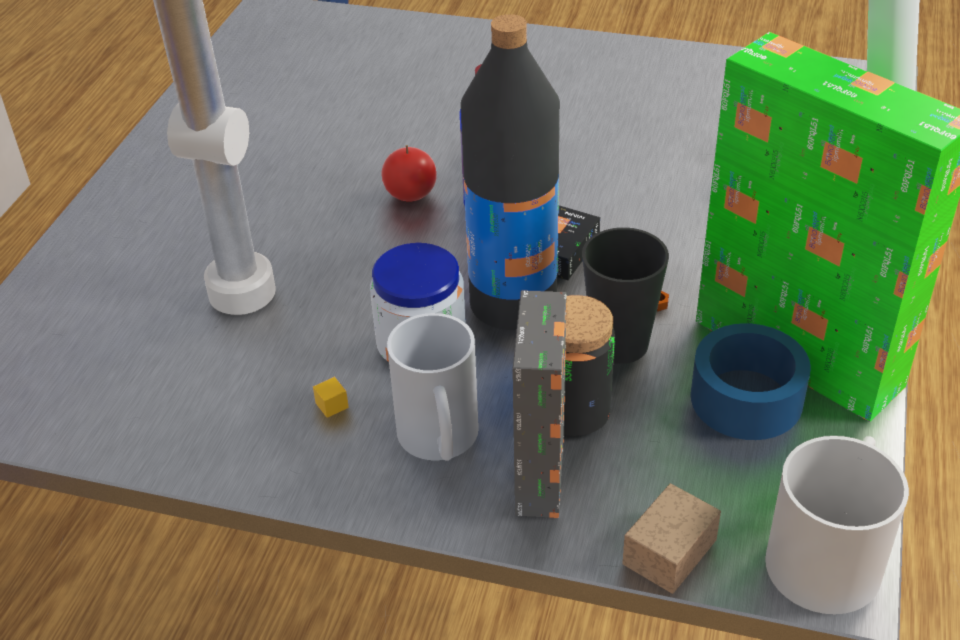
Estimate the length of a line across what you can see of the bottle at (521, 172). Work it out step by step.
Actual size ≈ 8.5 cm
Endpoints: (464, 172), (558, 172)
Size in the image = 558 − 464 = 94 px
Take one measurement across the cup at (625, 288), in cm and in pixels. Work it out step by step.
Actual size ≈ 12.9 cm
Endpoints: (625, 227), (625, 363)
Size in the image = 363 − 227 = 136 px
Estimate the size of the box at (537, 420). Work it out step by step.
Actual size ≈ 19.5 cm
Endpoints: (535, 516), (540, 291)
Size in the image = √((540 − 535)² + (516 − 291)²) = 225 px
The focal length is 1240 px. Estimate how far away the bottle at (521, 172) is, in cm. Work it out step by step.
Depth = focal length × actual size / size in the image = 1240 × 8.5 / 94 = 112.1 cm
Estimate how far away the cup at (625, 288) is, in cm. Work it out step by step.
Depth = focal length × actual size / size in the image = 1240 × 12.9 / 136 = 117.6 cm
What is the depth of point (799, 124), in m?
1.01
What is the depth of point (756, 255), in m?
1.12
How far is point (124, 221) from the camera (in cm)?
137.3
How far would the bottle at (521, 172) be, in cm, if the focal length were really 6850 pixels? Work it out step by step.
Depth = focal length × actual size / size in the image = 6850 × 8.5 / 94 = 619.4 cm
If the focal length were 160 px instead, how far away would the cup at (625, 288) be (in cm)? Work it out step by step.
Depth = focal length × actual size / size in the image = 160 × 12.9 / 136 = 15.2 cm
